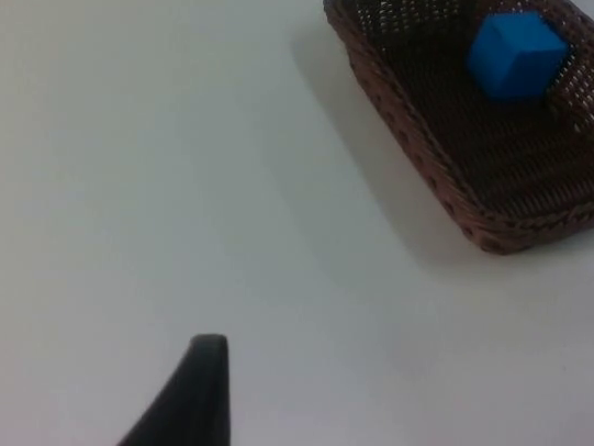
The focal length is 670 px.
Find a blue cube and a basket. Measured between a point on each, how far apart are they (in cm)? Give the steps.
Blue cube: at (517, 53), depth ~ 52.8 cm
Basket: at (385, 84), depth ~ 50.4 cm
Offset in the image plane ~ 11.0 cm
Depth offset = 52.8 - 50.4 = 2.4 cm
Straight-line distance = sqrt(offset in the image plane**2 + depth offset**2) = sqrt(11.0**2 + 2.4**2) = 11.3 cm
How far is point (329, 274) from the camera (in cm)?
47.0
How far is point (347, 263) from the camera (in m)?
0.48
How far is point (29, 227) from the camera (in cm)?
49.4
